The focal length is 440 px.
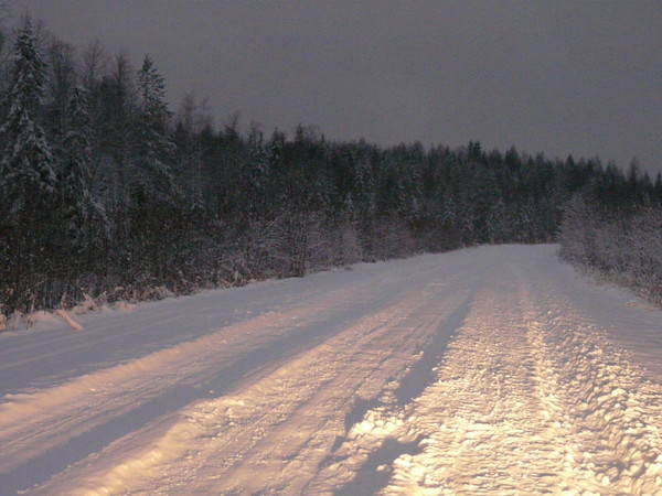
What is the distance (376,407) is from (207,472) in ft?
5.77

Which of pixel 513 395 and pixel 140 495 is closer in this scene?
pixel 140 495

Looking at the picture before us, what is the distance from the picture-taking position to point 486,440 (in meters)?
3.63

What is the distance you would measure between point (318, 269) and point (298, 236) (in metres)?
2.58

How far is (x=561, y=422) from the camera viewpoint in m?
4.07

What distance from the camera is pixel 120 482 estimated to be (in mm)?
2906

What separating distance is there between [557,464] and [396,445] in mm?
1189

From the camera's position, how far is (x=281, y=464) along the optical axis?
10.5 ft

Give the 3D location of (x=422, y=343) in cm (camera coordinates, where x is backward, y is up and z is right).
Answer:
(-695, -151, 144)

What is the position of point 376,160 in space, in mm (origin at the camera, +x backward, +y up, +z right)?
(-71812, 14370, 7502)

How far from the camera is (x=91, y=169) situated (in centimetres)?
2433

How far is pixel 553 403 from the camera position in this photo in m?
4.51

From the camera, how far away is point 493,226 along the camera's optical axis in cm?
7881

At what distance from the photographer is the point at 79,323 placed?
8.06 metres

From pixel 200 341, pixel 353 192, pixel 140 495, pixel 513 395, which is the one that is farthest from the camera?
pixel 353 192

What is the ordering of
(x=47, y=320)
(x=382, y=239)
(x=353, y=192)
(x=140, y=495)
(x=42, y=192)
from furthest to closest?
1. (x=353, y=192)
2. (x=382, y=239)
3. (x=42, y=192)
4. (x=47, y=320)
5. (x=140, y=495)

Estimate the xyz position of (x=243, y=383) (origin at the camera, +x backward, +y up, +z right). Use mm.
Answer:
(-4895, -1509, -979)

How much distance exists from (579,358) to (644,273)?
12363 mm

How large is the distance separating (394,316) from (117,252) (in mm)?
7604

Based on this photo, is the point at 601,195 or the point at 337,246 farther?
the point at 601,195

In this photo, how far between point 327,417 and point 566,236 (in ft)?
120

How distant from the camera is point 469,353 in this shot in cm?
633

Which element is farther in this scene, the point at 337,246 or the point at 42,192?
the point at 337,246
